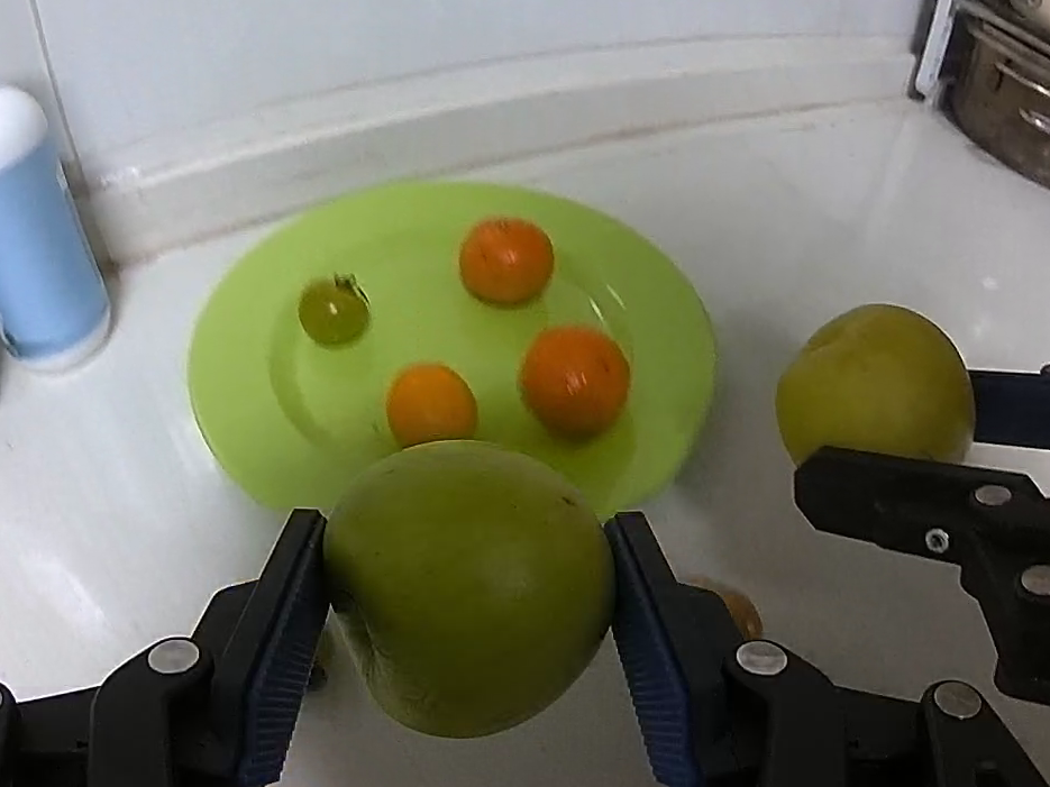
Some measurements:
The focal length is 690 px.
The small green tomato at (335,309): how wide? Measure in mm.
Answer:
about 29 mm
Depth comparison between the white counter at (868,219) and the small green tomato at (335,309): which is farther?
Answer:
the white counter
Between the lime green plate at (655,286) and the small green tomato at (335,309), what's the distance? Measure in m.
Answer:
about 0.144 m
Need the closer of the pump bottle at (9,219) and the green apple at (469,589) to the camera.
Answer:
the green apple
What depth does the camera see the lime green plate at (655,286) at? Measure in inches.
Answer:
about 12.1 in
